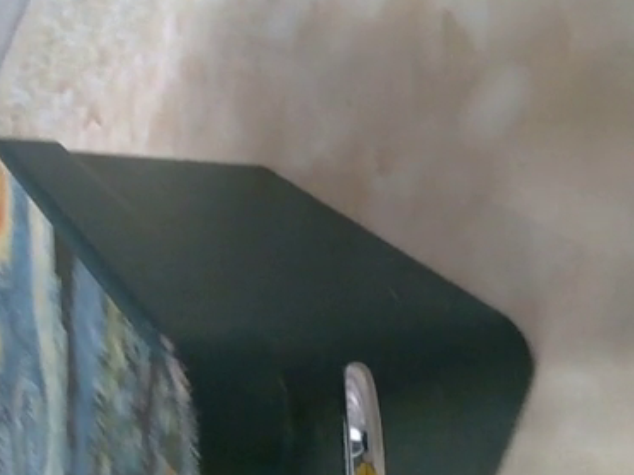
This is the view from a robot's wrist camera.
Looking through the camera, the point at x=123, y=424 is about 10.5 centimeters away.
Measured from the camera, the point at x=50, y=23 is 40.6 centimeters away.
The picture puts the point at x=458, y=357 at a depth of 12.0 centimeters.
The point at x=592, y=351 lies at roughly 12.1 centimeters from the camera.
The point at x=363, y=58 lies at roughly 17.6 centimeters from the camera.
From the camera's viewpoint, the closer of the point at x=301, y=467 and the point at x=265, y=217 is the point at x=301, y=467.
